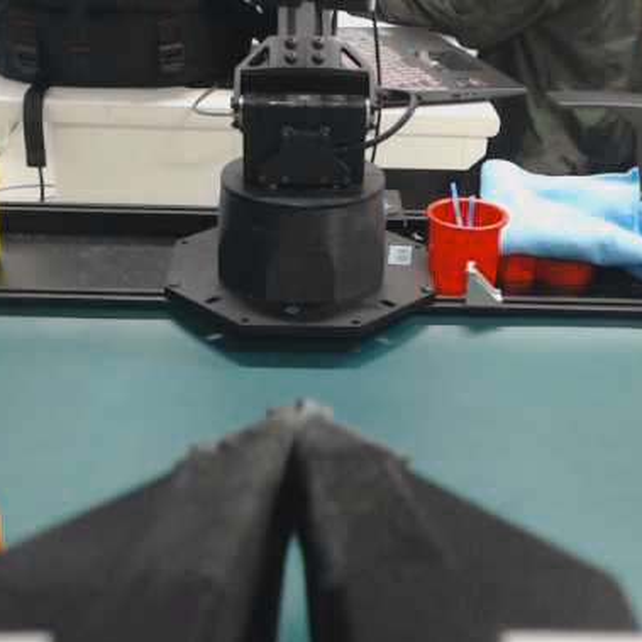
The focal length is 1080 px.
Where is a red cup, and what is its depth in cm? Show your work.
Position in the image: (463, 244)
Endpoints: (427, 247), (498, 247)
Apparent span = 498 - 427 = 71 px
Real span ≈ 5.3 cm
Depth = focal length · real span / apparent span = 1080 · 5.3 / 71 = 80.6 cm
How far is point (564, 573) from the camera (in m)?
0.072
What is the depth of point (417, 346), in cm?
75.5
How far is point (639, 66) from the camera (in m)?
1.737
